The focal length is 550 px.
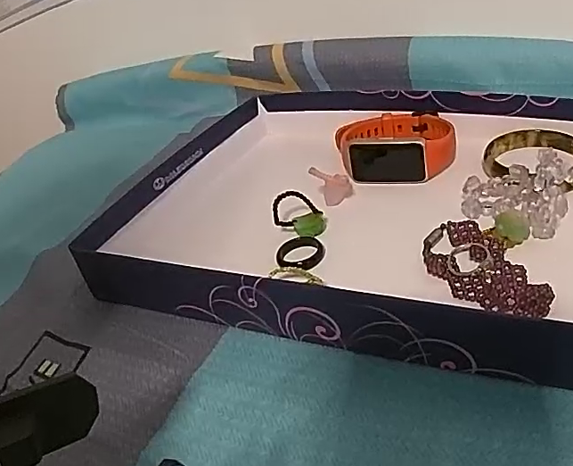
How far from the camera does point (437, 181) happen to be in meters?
0.282

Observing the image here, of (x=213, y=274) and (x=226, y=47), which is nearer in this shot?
(x=213, y=274)

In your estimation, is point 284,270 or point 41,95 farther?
point 41,95

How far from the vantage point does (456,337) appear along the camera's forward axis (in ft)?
0.546

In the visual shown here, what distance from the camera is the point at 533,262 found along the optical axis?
8.34 inches

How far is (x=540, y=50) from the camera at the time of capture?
33.9 centimetres

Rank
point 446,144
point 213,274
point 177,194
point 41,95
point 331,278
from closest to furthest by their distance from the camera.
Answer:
point 213,274 < point 331,278 < point 446,144 < point 177,194 < point 41,95

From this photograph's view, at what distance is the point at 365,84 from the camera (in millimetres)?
417

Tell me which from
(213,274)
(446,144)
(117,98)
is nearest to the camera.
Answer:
(213,274)

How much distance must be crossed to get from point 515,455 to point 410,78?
0.312m

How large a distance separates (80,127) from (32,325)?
378mm

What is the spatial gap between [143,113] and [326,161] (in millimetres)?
293

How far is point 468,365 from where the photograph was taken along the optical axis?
0.172m

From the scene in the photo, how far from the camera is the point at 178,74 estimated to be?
1.676ft

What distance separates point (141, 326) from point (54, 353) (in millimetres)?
49

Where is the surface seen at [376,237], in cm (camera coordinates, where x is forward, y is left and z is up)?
(25.4, -4.2, -0.2)

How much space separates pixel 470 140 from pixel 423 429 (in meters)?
0.200

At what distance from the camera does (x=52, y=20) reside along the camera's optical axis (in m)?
0.599

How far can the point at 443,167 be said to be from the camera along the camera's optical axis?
0.945ft

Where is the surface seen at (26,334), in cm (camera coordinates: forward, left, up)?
(26.9, 14.3, -4.8)

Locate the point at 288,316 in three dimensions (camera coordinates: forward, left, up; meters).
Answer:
(0.204, 0.000, -0.031)

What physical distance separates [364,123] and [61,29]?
18.42 inches

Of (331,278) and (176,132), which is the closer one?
(331,278)
